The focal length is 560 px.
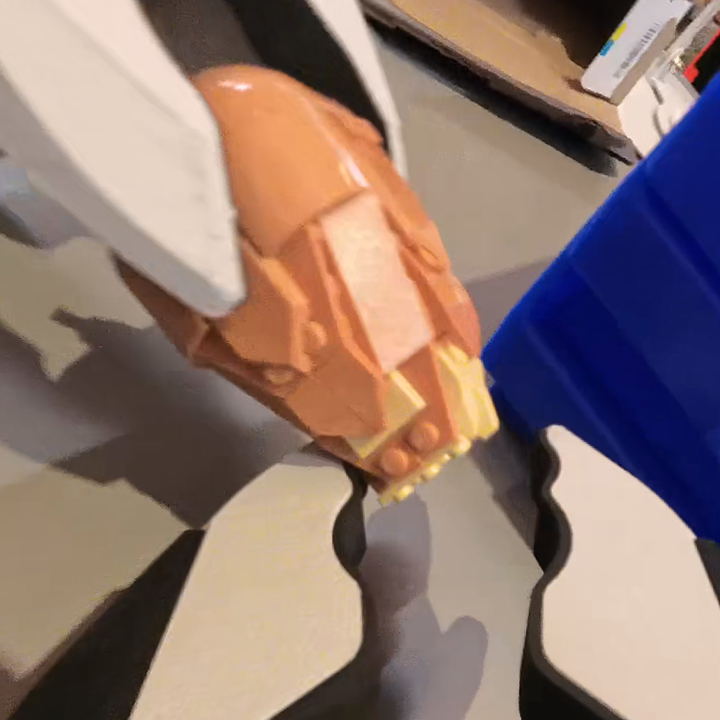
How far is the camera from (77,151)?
7.8cm

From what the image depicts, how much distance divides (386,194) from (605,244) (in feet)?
0.248

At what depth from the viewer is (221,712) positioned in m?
0.062

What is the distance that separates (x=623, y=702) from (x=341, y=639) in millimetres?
36

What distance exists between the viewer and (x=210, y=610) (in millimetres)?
77

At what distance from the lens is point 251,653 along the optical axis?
0.069 meters

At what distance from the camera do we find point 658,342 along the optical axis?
13.9 centimetres

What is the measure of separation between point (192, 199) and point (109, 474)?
0.101m

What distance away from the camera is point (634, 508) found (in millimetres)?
90

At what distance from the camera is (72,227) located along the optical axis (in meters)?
0.200

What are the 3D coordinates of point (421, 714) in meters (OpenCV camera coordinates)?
(0.017, 0.101, 0.143)

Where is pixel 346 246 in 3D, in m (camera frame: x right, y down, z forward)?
(-0.001, -0.016, 0.091)

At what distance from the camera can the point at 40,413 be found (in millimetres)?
162

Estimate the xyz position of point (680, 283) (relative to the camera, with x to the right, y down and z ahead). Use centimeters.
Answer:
(7.9, -1.8, 13.2)

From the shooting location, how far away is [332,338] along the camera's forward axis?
0.300 feet
